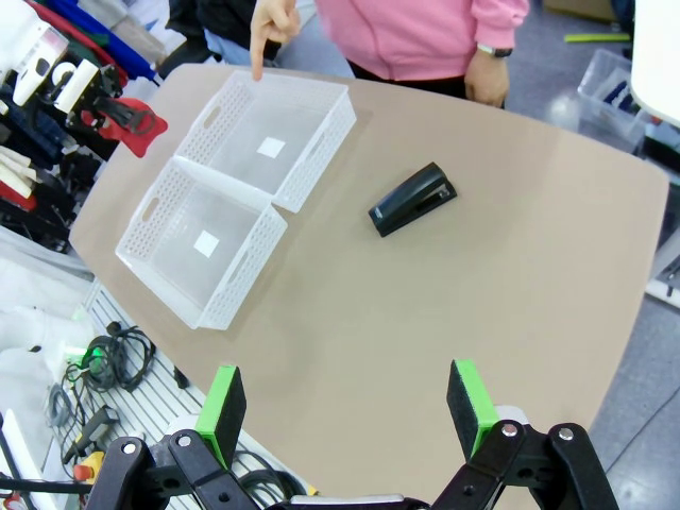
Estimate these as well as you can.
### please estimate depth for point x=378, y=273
51.2 cm or so.

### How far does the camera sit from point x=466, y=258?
Roughly 47.2 cm from the viewpoint.

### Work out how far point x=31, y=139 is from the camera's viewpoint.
It's 140.5 cm away.

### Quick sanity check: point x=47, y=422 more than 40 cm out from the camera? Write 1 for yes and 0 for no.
1

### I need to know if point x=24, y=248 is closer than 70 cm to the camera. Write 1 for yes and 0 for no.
0

